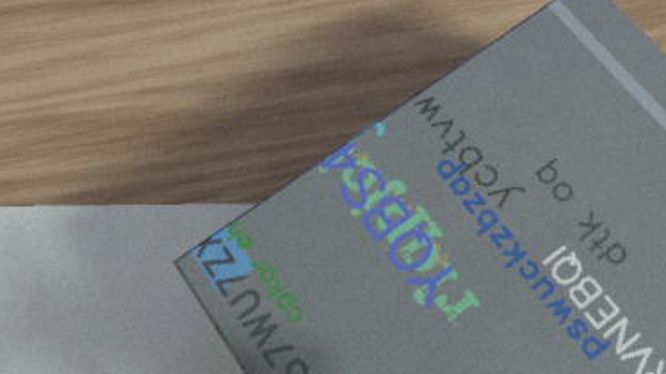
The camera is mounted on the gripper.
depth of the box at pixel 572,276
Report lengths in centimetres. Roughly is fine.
14 centimeters
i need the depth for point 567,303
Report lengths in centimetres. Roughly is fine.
13 centimeters
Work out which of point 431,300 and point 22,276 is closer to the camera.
point 431,300
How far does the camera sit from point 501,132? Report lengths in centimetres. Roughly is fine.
15 centimeters
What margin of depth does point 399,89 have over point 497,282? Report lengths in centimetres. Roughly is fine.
6 centimeters
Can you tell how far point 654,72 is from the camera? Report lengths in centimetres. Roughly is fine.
15 centimeters
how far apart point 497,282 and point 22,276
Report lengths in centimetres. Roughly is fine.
12 centimeters
